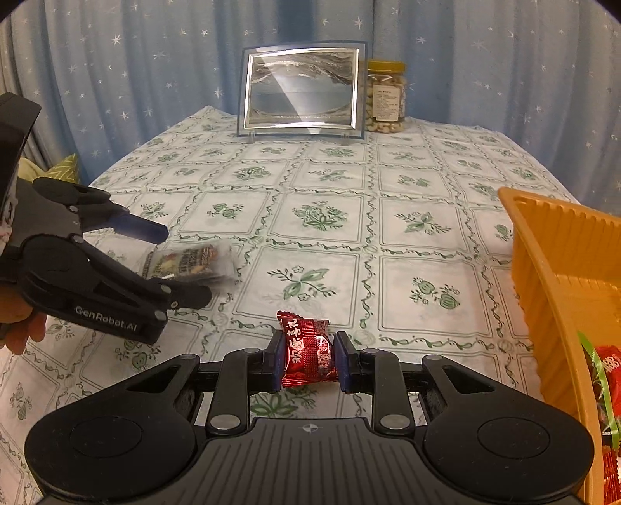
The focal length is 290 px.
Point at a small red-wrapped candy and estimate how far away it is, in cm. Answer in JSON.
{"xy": [309, 363], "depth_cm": 13.6}
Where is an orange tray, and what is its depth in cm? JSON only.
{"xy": [550, 276], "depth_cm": 11.8}
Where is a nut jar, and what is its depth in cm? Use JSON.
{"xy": [387, 81], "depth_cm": 41.4}
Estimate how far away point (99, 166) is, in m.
0.856
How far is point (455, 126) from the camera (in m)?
0.536
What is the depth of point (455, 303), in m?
0.190
